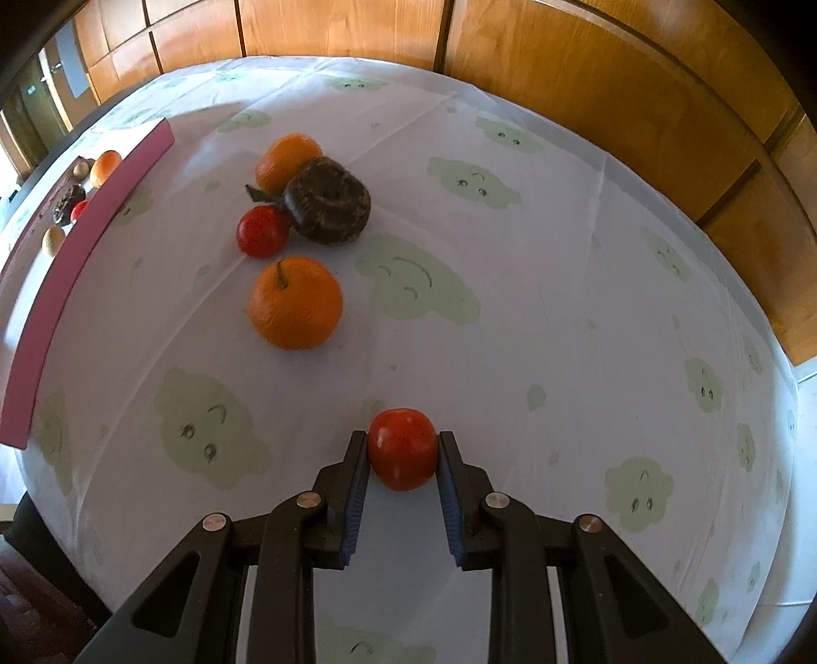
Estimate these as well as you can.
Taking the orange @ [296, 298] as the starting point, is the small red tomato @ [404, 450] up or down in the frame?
Down
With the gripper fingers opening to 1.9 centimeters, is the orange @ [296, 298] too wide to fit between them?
Yes
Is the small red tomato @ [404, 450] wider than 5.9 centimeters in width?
No
